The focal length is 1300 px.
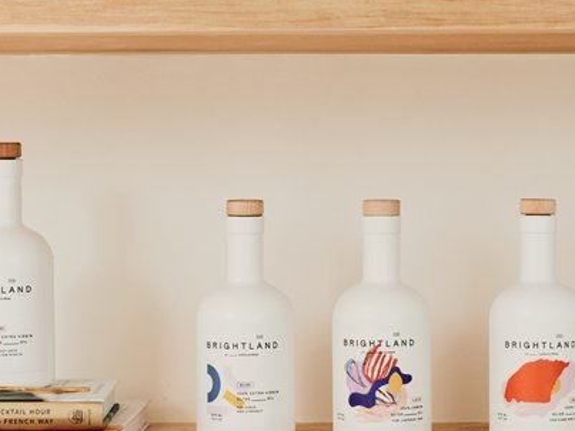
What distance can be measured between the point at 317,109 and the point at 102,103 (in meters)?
0.23

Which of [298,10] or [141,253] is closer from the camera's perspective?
[298,10]

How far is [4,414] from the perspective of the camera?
1187 millimetres

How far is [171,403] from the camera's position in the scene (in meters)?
1.40

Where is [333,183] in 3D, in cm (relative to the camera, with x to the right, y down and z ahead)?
(5, -3, 140)

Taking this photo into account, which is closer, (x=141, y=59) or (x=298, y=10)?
(x=298, y=10)

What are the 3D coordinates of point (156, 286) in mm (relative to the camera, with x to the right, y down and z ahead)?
(-142, 76, 1407)

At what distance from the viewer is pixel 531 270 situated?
49.9 inches

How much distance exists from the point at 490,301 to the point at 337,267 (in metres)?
0.17

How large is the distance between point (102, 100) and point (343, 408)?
17.0 inches

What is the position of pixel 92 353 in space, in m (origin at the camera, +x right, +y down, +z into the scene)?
(-0.21, 0.15, 1.41)

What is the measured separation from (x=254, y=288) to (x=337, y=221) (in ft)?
0.62

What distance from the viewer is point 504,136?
4.58 feet

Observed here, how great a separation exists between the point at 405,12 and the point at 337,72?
0.26 meters

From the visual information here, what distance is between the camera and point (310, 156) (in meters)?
1.40

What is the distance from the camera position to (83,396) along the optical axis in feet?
3.99

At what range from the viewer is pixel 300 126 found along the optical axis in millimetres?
1401

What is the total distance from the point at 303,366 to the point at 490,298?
0.70 feet

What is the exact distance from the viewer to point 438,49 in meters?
1.36

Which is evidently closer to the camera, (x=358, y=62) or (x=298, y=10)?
(x=298, y=10)

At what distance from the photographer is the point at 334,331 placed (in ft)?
4.14
